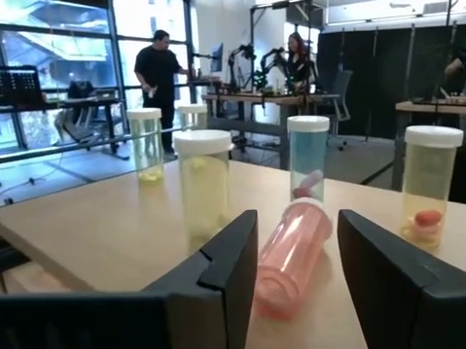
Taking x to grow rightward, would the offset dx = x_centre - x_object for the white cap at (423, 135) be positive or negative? negative
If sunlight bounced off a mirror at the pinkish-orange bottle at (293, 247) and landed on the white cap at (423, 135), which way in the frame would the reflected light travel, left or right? right
